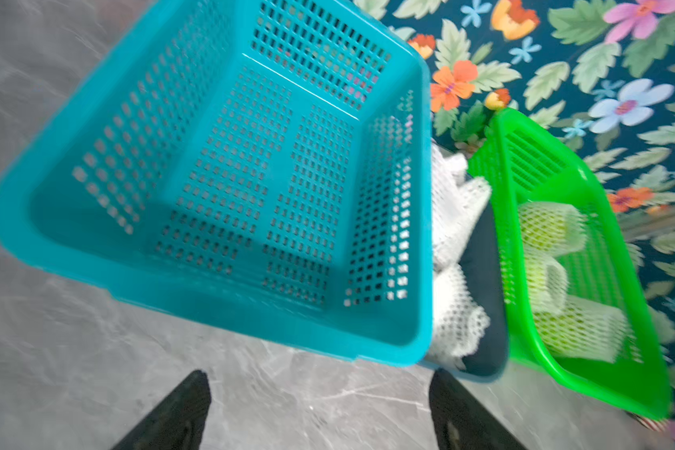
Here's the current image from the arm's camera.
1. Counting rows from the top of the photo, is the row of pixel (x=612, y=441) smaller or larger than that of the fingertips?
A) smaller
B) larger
B) larger
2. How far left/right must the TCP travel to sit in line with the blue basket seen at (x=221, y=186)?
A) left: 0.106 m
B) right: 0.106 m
A) left: 0.106 m
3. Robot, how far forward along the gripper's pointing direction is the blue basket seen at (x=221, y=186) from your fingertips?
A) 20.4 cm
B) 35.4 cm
A) 20.4 cm
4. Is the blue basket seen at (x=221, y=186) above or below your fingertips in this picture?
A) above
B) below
A) above
